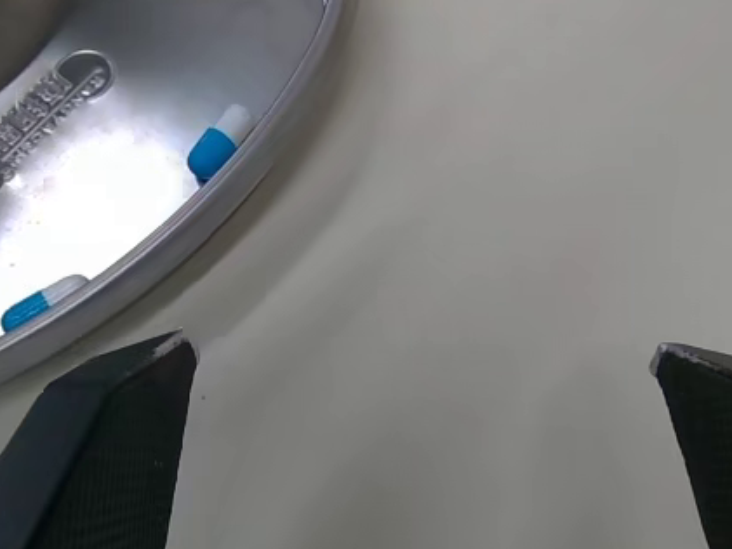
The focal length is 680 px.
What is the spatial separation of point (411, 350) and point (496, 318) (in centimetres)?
2.0

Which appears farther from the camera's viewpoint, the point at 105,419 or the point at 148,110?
the point at 148,110

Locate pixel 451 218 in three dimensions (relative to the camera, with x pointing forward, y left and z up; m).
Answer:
(0.157, -0.019, 0.013)

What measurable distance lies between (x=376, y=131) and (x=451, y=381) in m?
0.064

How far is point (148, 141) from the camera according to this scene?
16.3 centimetres

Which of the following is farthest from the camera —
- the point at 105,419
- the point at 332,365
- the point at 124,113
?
the point at 124,113

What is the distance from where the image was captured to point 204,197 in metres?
0.137

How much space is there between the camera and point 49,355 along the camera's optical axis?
0.447 feet

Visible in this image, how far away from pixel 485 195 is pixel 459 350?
39 mm

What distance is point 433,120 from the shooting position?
0.167 m

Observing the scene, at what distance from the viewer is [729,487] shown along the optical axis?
80mm

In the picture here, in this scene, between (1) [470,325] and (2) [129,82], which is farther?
(2) [129,82]

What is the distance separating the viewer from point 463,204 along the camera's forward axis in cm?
15.9

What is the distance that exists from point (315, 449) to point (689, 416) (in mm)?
71

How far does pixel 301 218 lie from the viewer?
0.512 feet

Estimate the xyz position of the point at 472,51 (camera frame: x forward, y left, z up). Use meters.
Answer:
(0.174, -0.027, 0.057)

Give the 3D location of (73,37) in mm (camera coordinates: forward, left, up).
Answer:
(174, 74, 60)

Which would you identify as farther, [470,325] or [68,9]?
[68,9]

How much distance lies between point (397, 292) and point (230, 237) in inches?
1.56

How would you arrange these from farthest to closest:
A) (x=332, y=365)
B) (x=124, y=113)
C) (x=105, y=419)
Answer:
(x=124, y=113) → (x=332, y=365) → (x=105, y=419)

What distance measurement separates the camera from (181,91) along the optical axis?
0.167m

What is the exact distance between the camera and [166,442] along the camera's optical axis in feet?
0.279

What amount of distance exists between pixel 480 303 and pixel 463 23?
3.02 inches
